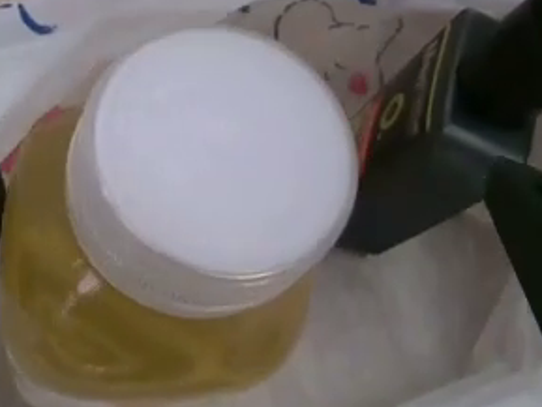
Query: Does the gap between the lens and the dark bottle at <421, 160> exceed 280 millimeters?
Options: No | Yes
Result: No
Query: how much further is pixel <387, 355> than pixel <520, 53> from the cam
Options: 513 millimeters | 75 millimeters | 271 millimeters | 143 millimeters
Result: 75 millimeters
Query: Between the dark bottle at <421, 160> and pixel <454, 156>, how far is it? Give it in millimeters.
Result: 12 millimeters
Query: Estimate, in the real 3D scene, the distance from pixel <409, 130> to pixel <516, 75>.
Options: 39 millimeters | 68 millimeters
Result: 39 millimeters
